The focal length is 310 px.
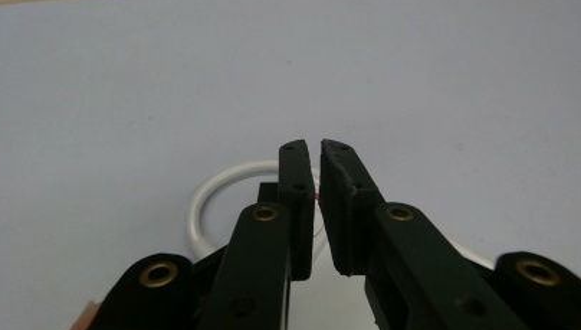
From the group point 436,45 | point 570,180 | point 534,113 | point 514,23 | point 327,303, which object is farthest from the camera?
point 514,23

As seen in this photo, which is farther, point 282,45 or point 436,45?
point 436,45

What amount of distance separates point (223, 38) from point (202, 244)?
16.7cm

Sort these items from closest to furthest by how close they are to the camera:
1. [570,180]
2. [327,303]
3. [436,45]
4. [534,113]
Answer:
[327,303]
[570,180]
[534,113]
[436,45]

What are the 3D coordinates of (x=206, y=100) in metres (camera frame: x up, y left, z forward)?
(0.045, 0.058, 0.217)

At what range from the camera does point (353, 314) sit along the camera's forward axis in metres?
0.139

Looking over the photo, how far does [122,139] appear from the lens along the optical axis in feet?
0.641

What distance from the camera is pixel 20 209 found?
16.7 cm

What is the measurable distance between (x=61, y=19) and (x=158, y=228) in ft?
0.624

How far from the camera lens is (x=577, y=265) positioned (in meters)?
0.190

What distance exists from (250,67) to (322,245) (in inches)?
5.88

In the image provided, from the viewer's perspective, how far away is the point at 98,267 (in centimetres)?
15.9

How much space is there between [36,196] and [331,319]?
17.0 cm

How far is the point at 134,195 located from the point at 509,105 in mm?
284

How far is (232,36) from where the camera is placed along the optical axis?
25.1cm

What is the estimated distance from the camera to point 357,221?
7.7 centimetres

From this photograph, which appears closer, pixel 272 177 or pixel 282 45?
pixel 272 177

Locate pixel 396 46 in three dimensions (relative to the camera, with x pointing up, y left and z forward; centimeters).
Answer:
(10.2, -9.1, 26.8)

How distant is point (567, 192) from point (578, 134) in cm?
6.2

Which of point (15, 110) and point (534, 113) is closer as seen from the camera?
point (15, 110)

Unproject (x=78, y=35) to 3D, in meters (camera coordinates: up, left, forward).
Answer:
(0.097, 0.158, 0.232)

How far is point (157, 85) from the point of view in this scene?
0.219 meters

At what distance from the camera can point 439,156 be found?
21.7 centimetres
